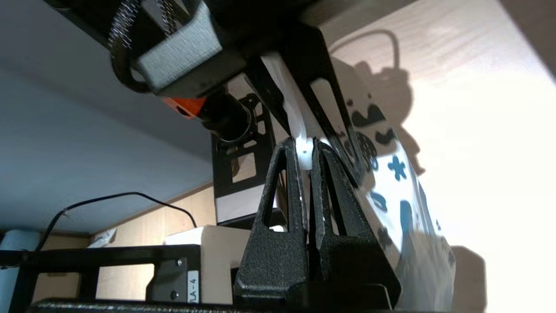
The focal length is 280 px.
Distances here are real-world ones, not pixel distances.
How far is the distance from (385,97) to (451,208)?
0.495 feet

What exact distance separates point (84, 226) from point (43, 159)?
85.4cm

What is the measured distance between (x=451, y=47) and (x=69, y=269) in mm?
455

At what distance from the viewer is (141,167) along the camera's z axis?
4.206 feet

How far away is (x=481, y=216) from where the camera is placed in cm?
25.2

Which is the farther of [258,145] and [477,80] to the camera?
[258,145]

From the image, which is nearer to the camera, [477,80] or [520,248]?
[520,248]

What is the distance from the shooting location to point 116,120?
100.4cm

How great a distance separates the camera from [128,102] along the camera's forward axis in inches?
38.28

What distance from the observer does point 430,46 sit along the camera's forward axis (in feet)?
1.10

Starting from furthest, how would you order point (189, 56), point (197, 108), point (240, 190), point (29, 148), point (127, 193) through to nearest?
point (127, 193) > point (29, 148) > point (240, 190) > point (197, 108) > point (189, 56)

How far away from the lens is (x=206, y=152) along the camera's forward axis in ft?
4.38

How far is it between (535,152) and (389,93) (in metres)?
0.15

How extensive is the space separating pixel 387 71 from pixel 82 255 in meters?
0.39

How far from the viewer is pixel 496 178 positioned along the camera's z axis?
0.842 ft

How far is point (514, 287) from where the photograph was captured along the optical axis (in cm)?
22.2

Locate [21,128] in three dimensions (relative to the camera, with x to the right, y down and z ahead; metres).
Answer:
(-0.846, -0.094, 0.917)

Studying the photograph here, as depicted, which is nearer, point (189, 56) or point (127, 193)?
point (189, 56)

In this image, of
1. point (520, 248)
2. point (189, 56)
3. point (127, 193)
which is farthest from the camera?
point (127, 193)

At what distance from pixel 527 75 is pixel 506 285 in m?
0.20

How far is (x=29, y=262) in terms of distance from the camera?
0.22 meters

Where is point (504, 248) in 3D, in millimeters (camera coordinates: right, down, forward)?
(195, 78, 235)

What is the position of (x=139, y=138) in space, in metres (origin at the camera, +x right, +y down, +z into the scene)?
(-0.550, -0.074, 1.114)
